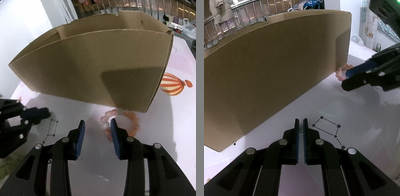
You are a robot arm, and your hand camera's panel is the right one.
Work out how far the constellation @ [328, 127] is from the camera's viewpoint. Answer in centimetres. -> about 12.5 cm
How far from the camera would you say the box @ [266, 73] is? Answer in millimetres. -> about 99 mm
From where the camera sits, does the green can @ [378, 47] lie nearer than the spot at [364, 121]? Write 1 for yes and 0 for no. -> 0
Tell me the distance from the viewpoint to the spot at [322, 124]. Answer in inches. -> about 5.1 in
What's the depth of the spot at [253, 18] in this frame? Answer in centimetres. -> about 147.8 cm
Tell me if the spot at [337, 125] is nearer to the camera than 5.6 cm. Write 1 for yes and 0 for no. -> 0
